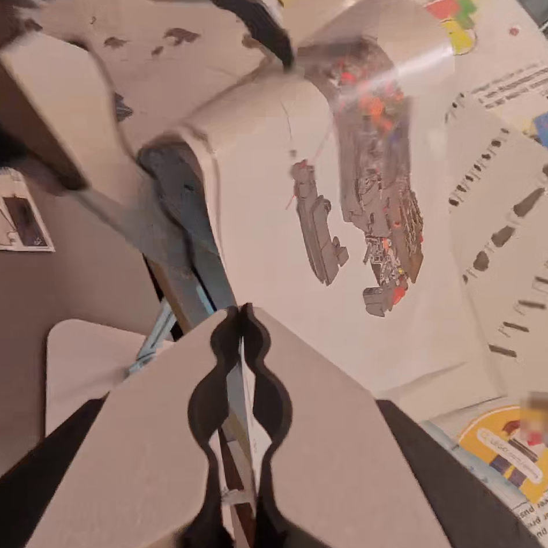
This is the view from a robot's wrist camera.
How far apart, point to point, are the spot at x=128, y=232 and the spot at x=245, y=195?
[A] 4.6 cm
[B] 2.5 cm
[C] 8.5 cm
[A]
nearer the camera? the spot at x=450, y=382 or the spot at x=292, y=201
[A] the spot at x=450, y=382
[B] the spot at x=292, y=201
[B]
Q: distance between the spot at x=292, y=201 and the spot at x=450, y=382?
[A] 13.7 cm
[B] 25.2 cm
[A]
